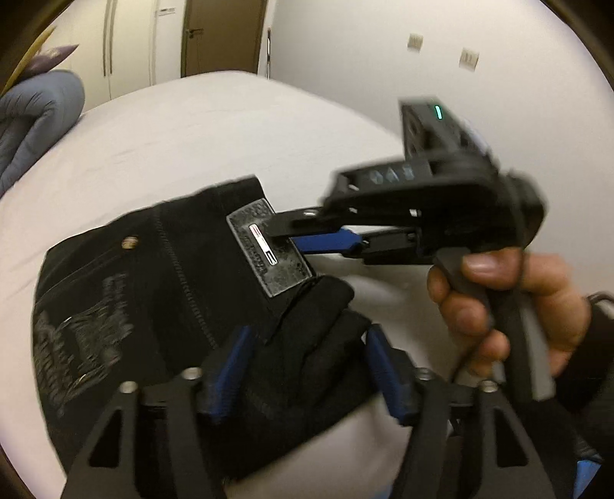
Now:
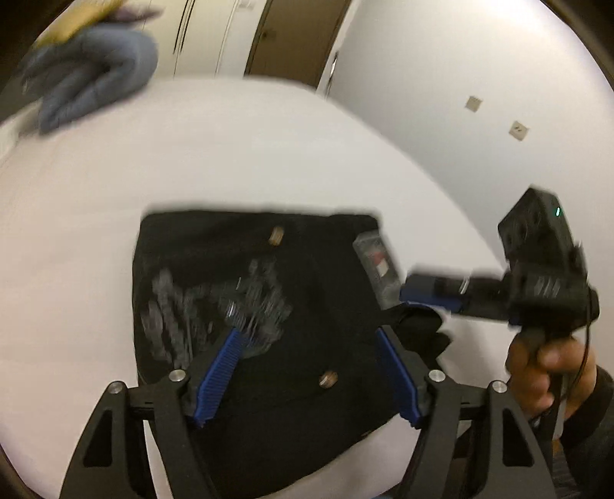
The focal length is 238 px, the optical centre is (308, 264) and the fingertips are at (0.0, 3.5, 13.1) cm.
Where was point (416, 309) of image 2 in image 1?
[317, 282]
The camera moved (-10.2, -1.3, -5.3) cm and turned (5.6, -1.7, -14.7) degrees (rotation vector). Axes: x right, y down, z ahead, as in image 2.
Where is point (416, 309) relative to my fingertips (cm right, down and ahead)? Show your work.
In image 1: (317, 282)
Lens distortion: too large to triangulate
Depth by eye: about 22.9 cm
Right of the camera: about 11.4 cm
Down from the camera: about 4.7 cm
From the fingertips = (right, down, depth) - fingertips = (11.4, 4.7, 22.9) - (0.0, 3.5, 13.1) = (11.4, 1.2, 9.8) cm
Between the fingers? no
